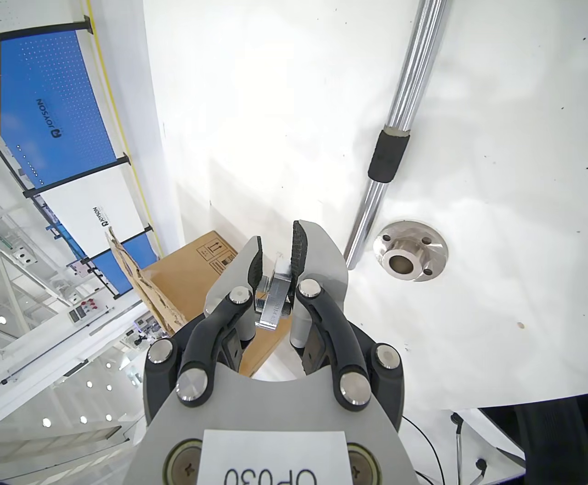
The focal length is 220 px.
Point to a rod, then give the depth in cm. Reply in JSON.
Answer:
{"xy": [406, 98], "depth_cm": 12.1}

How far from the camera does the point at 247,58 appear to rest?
19.2 centimetres

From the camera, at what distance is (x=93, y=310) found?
13.198 ft

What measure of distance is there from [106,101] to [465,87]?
3.24 m

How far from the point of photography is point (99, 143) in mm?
2439

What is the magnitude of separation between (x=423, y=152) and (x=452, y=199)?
38mm

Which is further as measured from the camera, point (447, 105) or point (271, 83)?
point (271, 83)

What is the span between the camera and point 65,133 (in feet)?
6.93

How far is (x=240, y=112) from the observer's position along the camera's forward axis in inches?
9.17

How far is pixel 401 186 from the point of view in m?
0.16

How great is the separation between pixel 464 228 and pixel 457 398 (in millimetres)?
214

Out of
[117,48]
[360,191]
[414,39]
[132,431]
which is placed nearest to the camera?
[414,39]

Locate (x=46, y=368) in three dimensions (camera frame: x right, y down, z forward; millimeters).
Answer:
(-3743, 2155, 3178)

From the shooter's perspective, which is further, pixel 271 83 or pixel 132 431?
pixel 132 431

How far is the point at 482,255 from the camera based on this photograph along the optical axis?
14.4cm

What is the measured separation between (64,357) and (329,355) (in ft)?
17.41

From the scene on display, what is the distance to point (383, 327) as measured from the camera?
0.826ft

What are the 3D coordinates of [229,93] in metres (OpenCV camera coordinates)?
(-0.055, -0.150, 0.229)
